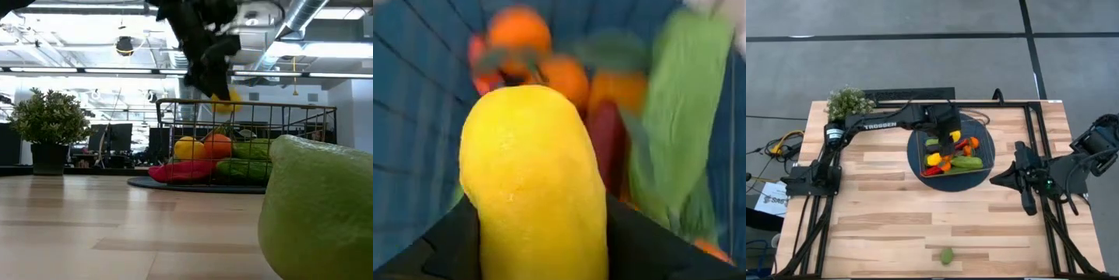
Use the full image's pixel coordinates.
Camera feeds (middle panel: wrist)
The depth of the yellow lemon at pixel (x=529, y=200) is 0.08m.
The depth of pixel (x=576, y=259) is 0.08m.
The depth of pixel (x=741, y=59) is 0.29m.
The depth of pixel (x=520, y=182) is 0.08m.
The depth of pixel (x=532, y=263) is 0.08m.
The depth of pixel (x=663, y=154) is 0.19m.
